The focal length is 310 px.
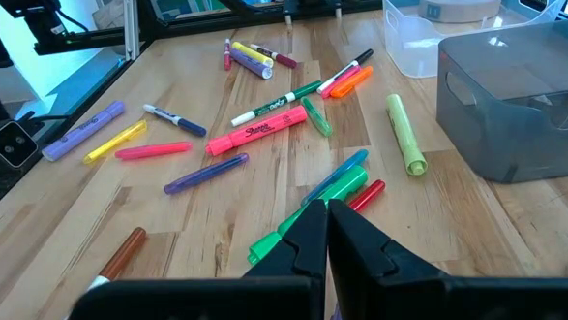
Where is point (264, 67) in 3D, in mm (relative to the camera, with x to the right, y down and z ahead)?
(-29, -140, 474)

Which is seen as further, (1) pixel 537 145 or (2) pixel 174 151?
(2) pixel 174 151

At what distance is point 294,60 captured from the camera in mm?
501

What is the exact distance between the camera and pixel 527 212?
23.4 cm

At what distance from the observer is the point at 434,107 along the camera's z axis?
0.358 meters

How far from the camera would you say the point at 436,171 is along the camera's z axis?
0.924 ft

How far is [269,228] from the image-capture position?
0.869 feet

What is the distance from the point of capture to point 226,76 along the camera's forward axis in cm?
51.2

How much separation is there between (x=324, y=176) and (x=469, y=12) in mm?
447

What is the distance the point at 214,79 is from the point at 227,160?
8.92 inches

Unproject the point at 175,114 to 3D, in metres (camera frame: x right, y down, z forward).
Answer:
(-0.149, -0.062, 0.439)

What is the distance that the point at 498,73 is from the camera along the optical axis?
328mm

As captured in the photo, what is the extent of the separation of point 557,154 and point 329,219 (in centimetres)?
25.4

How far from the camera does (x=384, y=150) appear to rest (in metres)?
0.315

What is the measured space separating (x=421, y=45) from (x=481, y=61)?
0.262 feet

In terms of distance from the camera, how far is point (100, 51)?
74.8 centimetres

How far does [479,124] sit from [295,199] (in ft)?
0.550

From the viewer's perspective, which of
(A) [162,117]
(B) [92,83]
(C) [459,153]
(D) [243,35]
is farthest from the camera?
(D) [243,35]

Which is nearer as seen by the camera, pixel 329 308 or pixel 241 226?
pixel 329 308

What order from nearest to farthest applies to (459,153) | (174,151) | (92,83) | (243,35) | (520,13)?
1. (459,153)
2. (174,151)
3. (520,13)
4. (92,83)
5. (243,35)

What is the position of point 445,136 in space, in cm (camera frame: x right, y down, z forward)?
(16.8, -2.5, 31.7)

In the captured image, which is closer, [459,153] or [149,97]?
[459,153]

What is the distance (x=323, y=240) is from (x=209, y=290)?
0.043 metres
